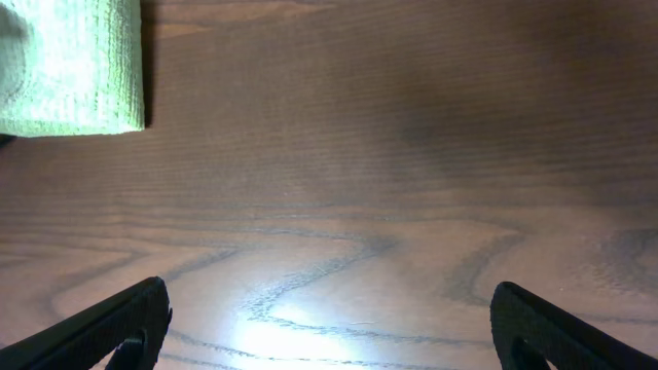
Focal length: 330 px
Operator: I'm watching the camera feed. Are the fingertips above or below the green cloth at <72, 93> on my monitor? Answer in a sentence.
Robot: The fingertips appear below the green cloth at <72, 93> in the shot.
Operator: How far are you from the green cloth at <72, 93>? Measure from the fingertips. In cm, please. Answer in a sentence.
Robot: The gap is 26.9 cm.
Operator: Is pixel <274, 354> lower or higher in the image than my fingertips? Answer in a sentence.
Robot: Pixel <274, 354> is lower in the image.
